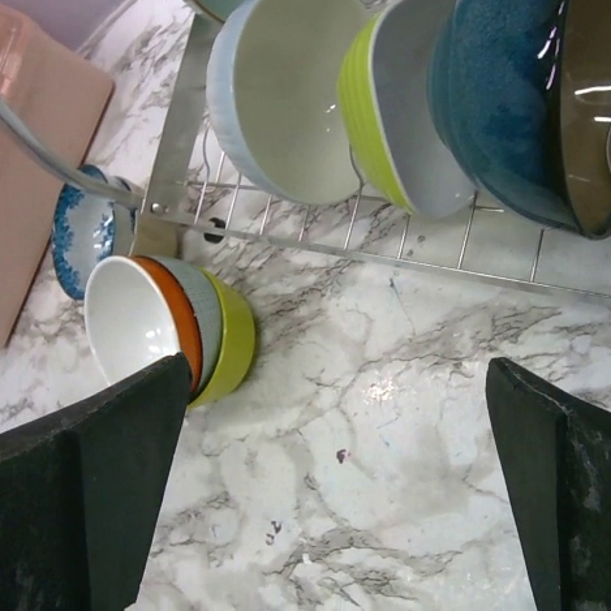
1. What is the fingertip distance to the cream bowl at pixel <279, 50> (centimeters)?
19.1 centimeters
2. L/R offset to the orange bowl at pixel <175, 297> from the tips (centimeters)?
10.9 centimeters left
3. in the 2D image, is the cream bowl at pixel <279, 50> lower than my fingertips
no
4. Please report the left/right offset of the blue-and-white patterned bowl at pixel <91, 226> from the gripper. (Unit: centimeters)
24.8 centimeters left
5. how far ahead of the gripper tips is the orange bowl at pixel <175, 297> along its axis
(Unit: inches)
5.3 inches
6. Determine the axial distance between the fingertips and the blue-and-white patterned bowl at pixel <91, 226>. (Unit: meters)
0.296 meters
